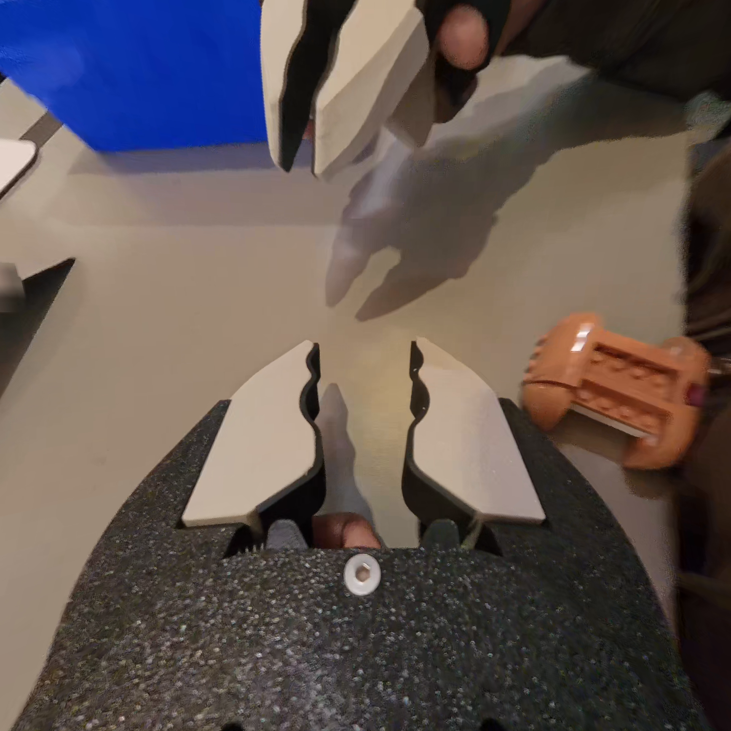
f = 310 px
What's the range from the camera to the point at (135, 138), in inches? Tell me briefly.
11.0 inches.

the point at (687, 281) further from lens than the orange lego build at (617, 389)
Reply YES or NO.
YES

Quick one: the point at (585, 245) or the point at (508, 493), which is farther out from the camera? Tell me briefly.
The point at (585, 245).

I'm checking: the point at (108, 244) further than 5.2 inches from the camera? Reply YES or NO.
YES

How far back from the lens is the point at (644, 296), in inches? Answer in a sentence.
It's 6.4 inches away.

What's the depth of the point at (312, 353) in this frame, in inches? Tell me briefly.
Roughly 4.7 inches from the viewpoint.

